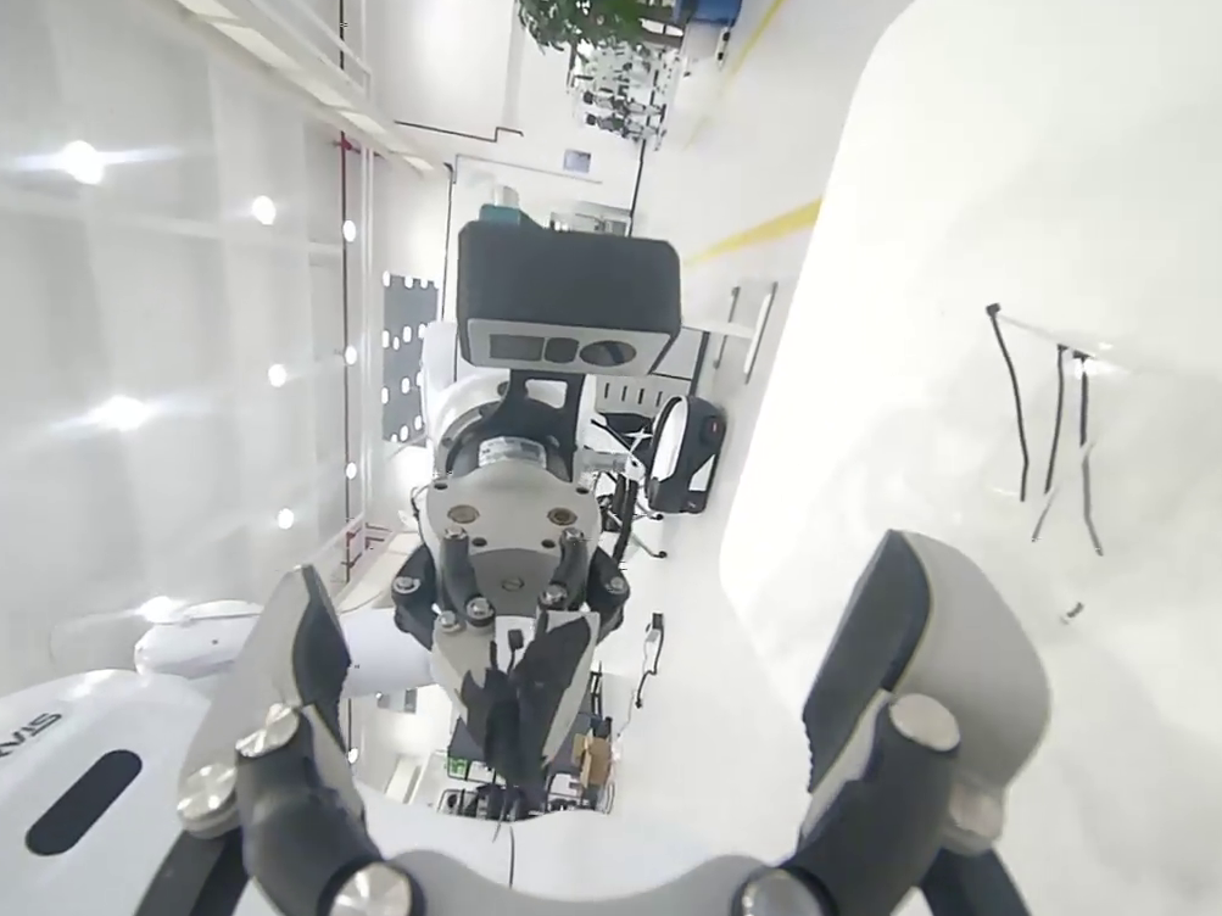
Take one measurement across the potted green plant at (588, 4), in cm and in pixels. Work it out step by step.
Physical size ≈ 113.0 cm
Opposite edges: (518, 8), (657, 2)
Size in pixels = √((657 − 518)² + (8 − 2)²) = 139 px
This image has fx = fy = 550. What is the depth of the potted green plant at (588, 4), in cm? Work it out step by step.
Depth = focal length × physical size ÷ size in pixels = 550 × 113.0 ÷ 139 = 447.1 cm
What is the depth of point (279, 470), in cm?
654.7
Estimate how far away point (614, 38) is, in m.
4.553
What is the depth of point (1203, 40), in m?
0.223
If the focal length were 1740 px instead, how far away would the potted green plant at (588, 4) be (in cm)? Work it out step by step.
Depth = focal length × physical size ÷ size in pixels = 1740 × 113.0 ÷ 139 = 1414.5 cm
